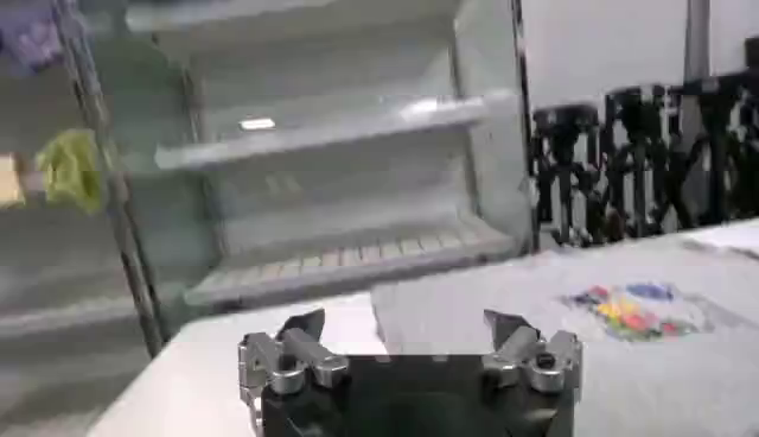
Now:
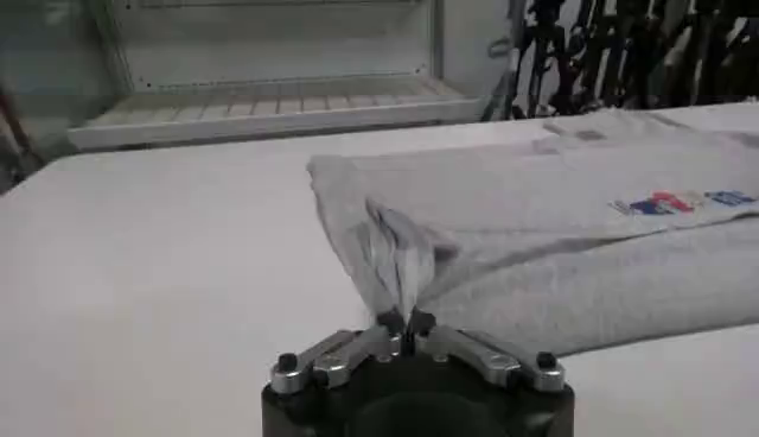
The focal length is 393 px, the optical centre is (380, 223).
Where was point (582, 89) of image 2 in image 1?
[613, 210]
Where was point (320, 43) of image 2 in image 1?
[374, 199]
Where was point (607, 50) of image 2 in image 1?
[629, 173]
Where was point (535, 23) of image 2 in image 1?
[555, 162]
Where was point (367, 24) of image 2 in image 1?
[411, 179]
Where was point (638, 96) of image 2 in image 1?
[676, 207]
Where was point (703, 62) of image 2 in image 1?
[730, 172]
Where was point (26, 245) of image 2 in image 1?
[176, 395]
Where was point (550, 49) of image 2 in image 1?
[574, 180]
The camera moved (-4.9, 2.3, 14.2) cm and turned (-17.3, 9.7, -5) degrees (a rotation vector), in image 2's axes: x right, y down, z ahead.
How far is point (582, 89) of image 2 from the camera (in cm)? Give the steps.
In image 1: (613, 210)
Lens distortion: small
Corrected for the turn = (613, 210) rotated by (17.3, -9.7, 5) degrees = (544, 110)
Parallax in x = 544 − 582 = -38 px
Pixels from centre = 544 − 380 = 164 px
Depth = (focal length × move right − pixels from centre × move ahead) ÷ parallax = (393 × (-4.9) − 164 × 14.2) ÷ (-38) = (-1925.7 − 2328.8) ÷ (-38) = -4254.5 ÷ (-38) = 112.0 cm
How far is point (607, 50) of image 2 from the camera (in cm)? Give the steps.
In image 1: (629, 173)
Lens distortion: small
Corrected for the turn = (629, 173) rotated by (17.3, -9.7, 5) degrees = (567, 74)
Parallax in x = 567 − 607 = -40 px
Pixels from centre = 567 − 380 = 187 px
Depth = (focal length × move right − pixels from centre × move ahead) ÷ parallax = (393 × (-4.9) − 187 × 14.2) ÷ (-40) = (-1925.7 − 2655.4) ÷ (-40) = -4581.1 ÷ (-40) = 114.5 cm
